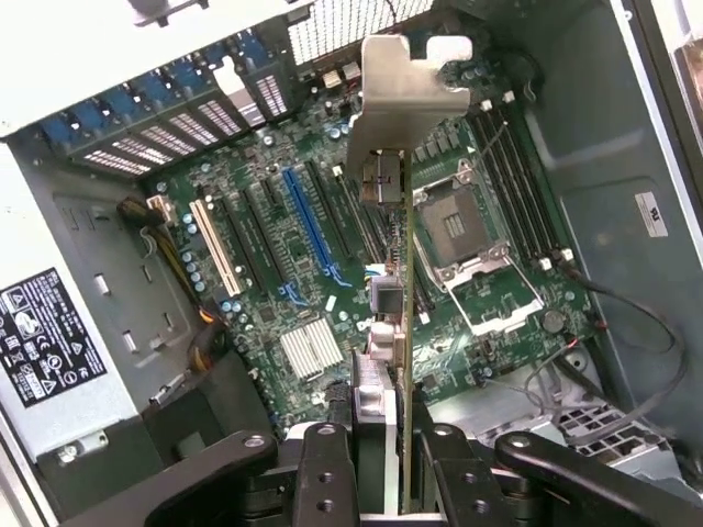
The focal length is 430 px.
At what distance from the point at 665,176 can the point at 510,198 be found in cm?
13.3

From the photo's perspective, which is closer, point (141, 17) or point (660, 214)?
point (660, 214)

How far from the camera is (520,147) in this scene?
0.37 m

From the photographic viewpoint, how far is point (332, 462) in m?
0.09

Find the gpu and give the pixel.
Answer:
(405, 276)

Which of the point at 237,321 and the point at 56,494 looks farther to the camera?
the point at 237,321

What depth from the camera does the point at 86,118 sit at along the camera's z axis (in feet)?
0.81

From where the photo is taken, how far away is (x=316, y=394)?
388 mm

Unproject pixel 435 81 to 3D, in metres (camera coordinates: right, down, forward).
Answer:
(0.019, -0.042, 0.097)

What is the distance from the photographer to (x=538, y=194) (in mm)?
377

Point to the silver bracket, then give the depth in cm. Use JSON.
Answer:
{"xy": [401, 93], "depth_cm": 9.6}

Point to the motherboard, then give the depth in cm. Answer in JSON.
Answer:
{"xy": [275, 188], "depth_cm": 37.3}

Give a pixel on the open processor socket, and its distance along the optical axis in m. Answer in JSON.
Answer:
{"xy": [468, 231], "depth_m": 0.379}

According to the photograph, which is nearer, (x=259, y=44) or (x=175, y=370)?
(x=259, y=44)

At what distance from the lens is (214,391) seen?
0.29 meters

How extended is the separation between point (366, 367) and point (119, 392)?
165mm

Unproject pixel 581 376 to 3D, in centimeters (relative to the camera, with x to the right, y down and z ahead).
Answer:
(21.9, 10.1, 40.6)

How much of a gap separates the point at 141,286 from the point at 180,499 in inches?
10.01

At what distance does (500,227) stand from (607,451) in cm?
20.0

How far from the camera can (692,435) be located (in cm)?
33.0

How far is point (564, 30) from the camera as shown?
287 mm
